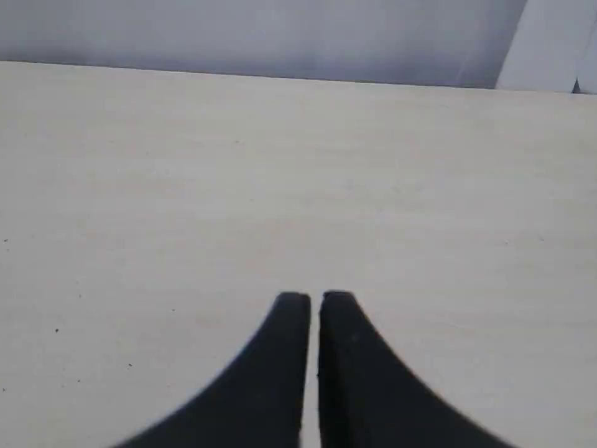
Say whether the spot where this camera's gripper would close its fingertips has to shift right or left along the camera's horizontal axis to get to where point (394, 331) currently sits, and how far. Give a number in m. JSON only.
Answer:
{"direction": "right", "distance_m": 0.056}

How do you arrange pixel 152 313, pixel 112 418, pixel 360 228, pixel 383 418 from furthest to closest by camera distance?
pixel 360 228
pixel 152 313
pixel 112 418
pixel 383 418

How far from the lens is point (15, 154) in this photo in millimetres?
489

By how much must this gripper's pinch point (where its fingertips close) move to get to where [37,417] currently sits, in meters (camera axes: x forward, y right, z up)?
(0.163, -0.135, -0.073)

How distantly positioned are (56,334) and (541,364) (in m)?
0.287

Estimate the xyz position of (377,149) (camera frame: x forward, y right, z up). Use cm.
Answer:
(55.0, 7.9, 7.4)

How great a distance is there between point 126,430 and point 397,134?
1.324 ft

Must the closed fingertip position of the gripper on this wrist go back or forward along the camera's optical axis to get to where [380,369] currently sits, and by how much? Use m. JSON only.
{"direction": "back", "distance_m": 0.038}

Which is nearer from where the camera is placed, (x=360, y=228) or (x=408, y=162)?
(x=360, y=228)

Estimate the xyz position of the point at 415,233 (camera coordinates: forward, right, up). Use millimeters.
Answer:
(437, 92, -8)

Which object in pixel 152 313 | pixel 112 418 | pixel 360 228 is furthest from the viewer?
pixel 360 228

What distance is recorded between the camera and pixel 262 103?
618 millimetres

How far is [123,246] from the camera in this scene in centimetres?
39.8

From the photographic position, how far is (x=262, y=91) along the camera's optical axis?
648 mm

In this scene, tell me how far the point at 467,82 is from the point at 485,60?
35 mm

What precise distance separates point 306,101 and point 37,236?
1.112 feet

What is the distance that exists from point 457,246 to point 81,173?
314mm

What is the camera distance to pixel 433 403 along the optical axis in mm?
75

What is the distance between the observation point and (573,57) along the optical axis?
69.6 cm

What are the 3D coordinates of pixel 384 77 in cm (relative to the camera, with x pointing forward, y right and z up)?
(72.0, 11.1, 19.1)

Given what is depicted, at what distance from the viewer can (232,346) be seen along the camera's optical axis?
0.331m

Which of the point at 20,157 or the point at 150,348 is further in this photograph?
the point at 20,157

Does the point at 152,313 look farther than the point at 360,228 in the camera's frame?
No

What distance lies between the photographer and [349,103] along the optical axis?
0.637 m

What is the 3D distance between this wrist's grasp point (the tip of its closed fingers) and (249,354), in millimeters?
35

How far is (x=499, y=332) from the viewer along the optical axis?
357 millimetres

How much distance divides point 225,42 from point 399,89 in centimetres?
22.2
